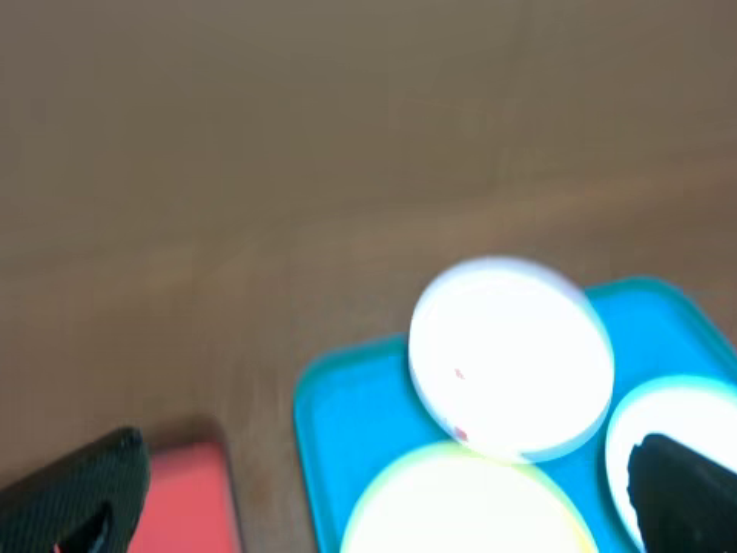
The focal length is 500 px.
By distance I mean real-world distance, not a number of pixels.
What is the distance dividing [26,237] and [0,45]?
20.3 centimetres

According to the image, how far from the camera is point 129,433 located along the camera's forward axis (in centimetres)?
9.1

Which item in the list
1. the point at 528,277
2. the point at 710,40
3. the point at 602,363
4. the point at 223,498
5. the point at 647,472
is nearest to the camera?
the point at 647,472

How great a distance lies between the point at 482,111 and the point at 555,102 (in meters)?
0.088

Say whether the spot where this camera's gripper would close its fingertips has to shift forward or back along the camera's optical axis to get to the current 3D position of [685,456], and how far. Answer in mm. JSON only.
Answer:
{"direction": "back", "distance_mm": 17}

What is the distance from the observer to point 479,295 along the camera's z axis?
1.645 feet

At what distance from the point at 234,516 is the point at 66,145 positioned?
0.363 metres

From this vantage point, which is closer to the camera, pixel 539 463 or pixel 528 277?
pixel 539 463

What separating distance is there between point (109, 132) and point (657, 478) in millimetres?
512

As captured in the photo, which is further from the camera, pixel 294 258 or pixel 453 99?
pixel 294 258

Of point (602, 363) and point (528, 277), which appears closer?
point (602, 363)

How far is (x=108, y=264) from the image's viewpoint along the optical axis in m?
0.578

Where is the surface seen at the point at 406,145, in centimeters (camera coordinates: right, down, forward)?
(4.3, -14.6, 55.5)

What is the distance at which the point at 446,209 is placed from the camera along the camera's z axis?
2.063 feet

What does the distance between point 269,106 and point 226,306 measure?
0.692 feet

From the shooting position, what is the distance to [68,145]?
471 millimetres

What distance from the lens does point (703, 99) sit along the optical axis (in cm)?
60.0

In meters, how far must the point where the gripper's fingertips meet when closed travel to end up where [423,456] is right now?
0.340

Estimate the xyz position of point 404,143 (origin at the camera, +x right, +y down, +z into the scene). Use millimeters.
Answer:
(41, -147, 553)

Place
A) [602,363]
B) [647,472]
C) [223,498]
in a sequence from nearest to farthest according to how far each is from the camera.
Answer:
[647,472] → [223,498] → [602,363]

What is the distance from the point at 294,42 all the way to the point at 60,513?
1.466 feet

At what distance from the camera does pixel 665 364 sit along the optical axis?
0.473 m

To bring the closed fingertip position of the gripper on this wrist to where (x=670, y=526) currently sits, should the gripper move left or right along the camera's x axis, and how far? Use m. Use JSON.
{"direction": "right", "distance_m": 0.047}

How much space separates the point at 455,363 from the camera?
1.532ft

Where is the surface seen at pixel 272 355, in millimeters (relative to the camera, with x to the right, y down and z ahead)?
(-94, 78, 498)

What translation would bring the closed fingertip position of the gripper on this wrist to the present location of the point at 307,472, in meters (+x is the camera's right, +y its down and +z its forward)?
(-0.053, 0.126, 0.314)

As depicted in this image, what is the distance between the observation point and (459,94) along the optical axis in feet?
1.716
